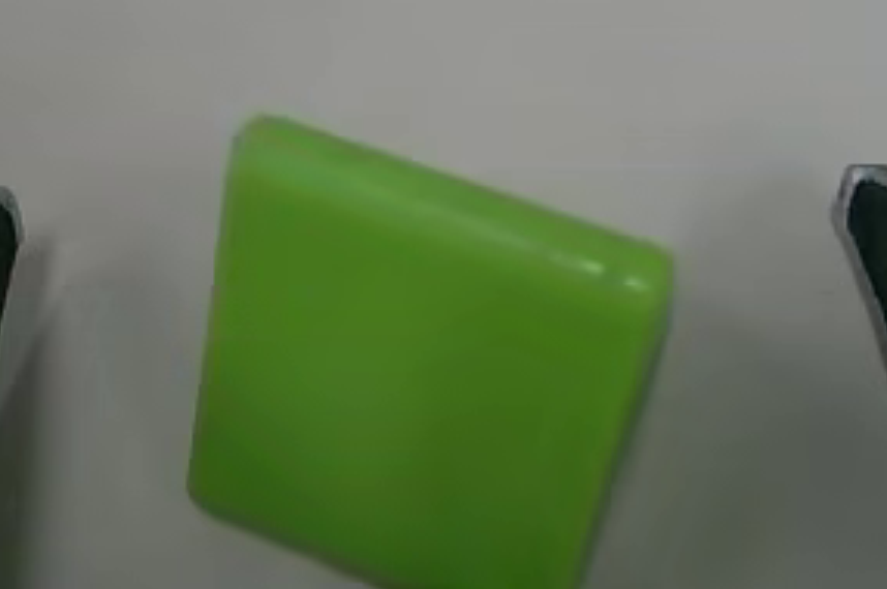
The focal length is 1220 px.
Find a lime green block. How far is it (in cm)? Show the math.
Location: (432, 345)
Opposite edges: (211, 315), (616, 453)
Size in the image = √((616 − 211)² + (453 − 315)²) = 428 px
Actual size ≈ 2.8 cm
Distance = focal length × actual size / size in the image = 1220 × 2.8 / 428 = 8.0 cm
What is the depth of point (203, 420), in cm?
8.8
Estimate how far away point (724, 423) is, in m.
0.094
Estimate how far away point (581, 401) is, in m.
0.077
